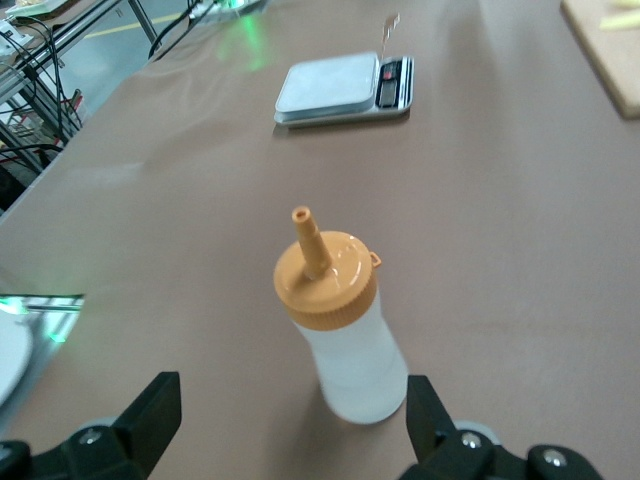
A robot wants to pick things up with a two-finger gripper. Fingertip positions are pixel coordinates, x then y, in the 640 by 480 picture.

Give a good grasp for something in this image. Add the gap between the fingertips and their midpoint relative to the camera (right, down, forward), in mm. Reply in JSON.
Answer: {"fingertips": [[275, 294], [357, 229]], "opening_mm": 54, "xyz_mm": [-2, 9, 195]}

